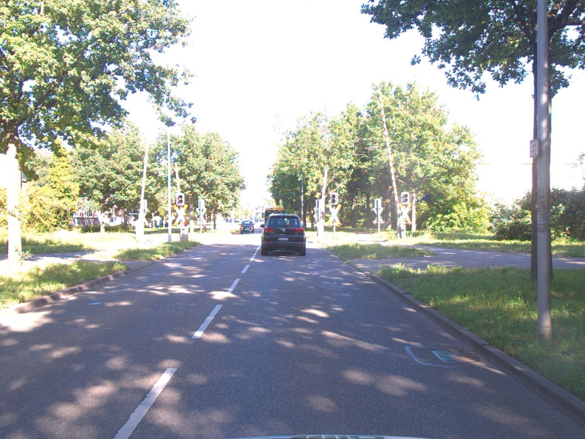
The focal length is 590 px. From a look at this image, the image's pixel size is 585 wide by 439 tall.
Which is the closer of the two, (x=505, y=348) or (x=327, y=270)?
(x=505, y=348)

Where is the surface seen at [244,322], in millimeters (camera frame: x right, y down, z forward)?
(-705, 1453, 8743)

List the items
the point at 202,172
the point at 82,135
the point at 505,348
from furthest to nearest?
the point at 202,172, the point at 82,135, the point at 505,348

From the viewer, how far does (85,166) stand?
6324 cm

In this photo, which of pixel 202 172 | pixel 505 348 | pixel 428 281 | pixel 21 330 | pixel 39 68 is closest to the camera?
pixel 505 348

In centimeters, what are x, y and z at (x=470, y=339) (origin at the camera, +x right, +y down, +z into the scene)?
(229, 147, 756)

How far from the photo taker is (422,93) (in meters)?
51.9

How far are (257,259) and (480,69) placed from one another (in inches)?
460

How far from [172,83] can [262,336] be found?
40.9ft

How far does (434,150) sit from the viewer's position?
156 feet

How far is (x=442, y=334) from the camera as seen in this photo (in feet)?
26.5

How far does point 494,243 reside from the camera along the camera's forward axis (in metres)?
28.1

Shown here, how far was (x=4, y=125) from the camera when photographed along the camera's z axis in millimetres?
16702

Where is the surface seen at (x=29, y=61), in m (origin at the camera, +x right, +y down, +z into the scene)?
(-5.99, -3.43, 13.57)

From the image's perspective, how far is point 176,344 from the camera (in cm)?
728

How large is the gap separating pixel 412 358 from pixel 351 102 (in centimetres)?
5988

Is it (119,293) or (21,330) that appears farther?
(119,293)

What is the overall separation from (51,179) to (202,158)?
12688 mm

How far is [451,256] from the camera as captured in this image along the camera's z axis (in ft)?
72.4

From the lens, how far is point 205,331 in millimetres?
8137

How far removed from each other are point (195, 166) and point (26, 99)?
110 ft

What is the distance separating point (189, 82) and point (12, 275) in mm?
7444

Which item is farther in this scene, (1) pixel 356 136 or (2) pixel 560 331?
(1) pixel 356 136
